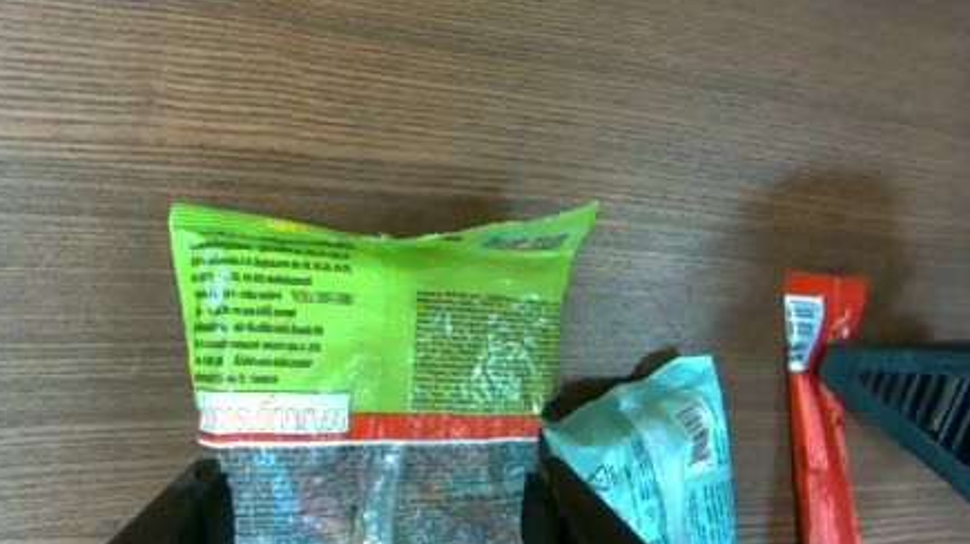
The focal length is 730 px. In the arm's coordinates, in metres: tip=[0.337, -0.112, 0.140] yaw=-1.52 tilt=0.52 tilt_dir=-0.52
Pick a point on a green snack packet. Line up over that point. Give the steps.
Green snack packet: pixel (373, 342)
Spot straight below the gripper: (254, 347)
Offset right in the image ~ 0.036 m
Offset up in the image ~ 0.000 m
Image right, in the arm's axes = (cos(yaw), sin(yaw)) = (cos(-1.52), sin(-1.52)) = (0.051, -0.999)
Image up, in the arm's axes = (-sin(yaw), cos(yaw)) = (0.999, 0.051)
Move = offset right * image right + offset up * image up = 0.036 * (0.051, -0.999) + 0.000 * (0.999, 0.051) = (0.002, -0.036) m
Target = tip + move = (0.337, -0.112) + (0.002, -0.036) = (0.339, -0.148) m
Distance to move = sqrt(0.002**2 + (-0.036)**2) = 0.036 m
Lined up before the move (within 0.02 m)? 0.036 >= 0.02, so no
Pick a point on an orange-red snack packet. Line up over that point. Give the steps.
Orange-red snack packet: pixel (823, 297)
Spot straight below the gripper: (254, 347)
Offset right in the image ~ 0.250 m
Offset up in the image ~ 0.006 m
Image right, in the arm's axes = (cos(yaw), sin(yaw)) = (cos(-1.52), sin(-1.52)) = (0.051, -0.999)
Image up, in the arm's axes = (-sin(yaw), cos(yaw)) = (0.999, 0.051)
Move = offset right * image right + offset up * image up = 0.250 * (0.051, -0.999) + 0.006 * (0.999, 0.051) = (0.019, -0.249) m
Target = tip + move = (0.337, -0.112) + (0.019, -0.249) = (0.356, -0.361) m
Distance to move = sqrt(0.019**2 + (-0.249)**2) = 0.250 m
Lined up before the move (within 0.02 m)? 0.250 >= 0.02, so no
